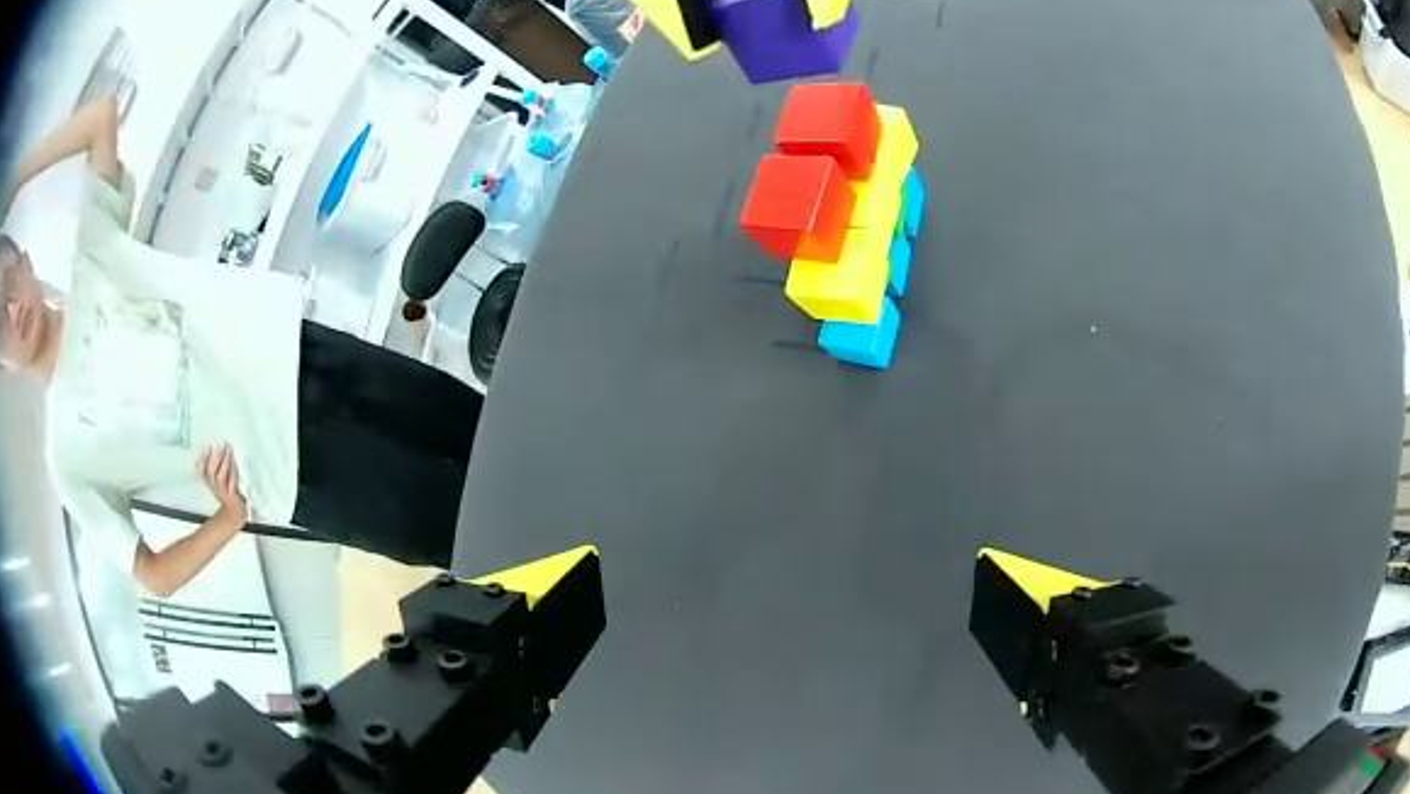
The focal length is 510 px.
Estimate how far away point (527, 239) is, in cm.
122.1
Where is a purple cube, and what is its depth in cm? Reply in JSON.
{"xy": [763, 15], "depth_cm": 11.3}
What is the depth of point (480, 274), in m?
1.175
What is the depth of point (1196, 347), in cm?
19.5
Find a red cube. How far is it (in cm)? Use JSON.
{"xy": [795, 213], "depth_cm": 17.1}
